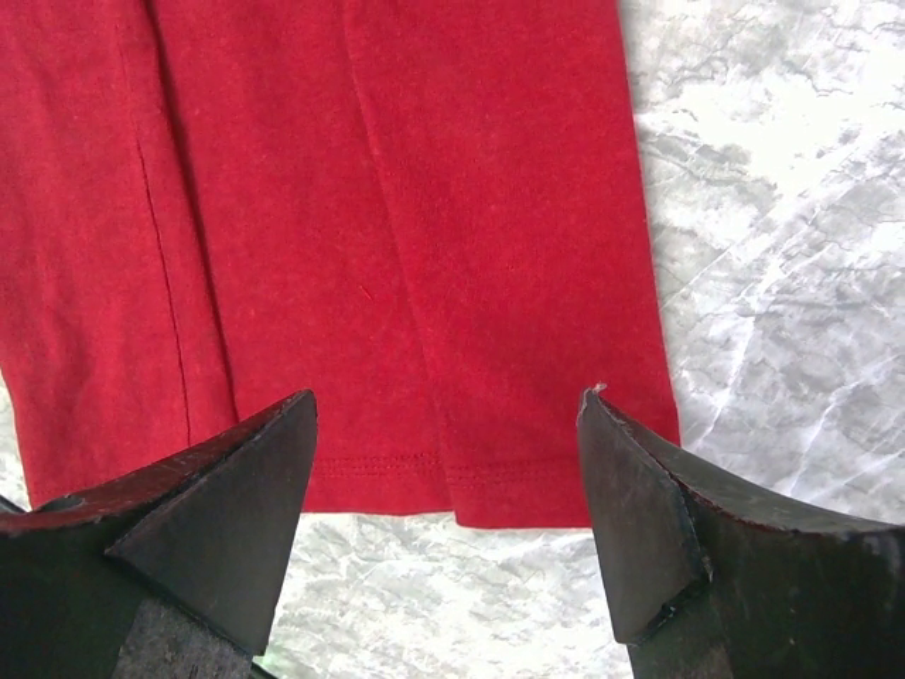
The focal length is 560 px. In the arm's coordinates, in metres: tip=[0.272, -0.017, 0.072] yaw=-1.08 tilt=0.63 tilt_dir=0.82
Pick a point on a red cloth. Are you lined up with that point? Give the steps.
Red cloth: pixel (372, 204)
Going straight down, the gripper lands at: (487, 344)
Offset right in the picture ≈ -0.042 m
Offset up in the picture ≈ 0.050 m
Picture right, in the arm's axes = (cos(yaw), sin(yaw)) = (cos(-1.08), sin(-1.08)) = (0.471, -0.882)
Picture up, in the arm's axes = (-sin(yaw), cos(yaw)) = (0.882, 0.471)
Move = offset right × picture right + offset up × picture up = -0.042 × (0.471, -0.882) + 0.050 × (0.882, 0.471) = (0.024, 0.061) m
Target = tip + move = (0.272, -0.017) + (0.024, 0.061) = (0.296, 0.044) m
Distance to move = √(0.024² + 0.061²) = 0.066 m
Lined up (within 0.02 m)? 0.066 ≥ 0.02, so no
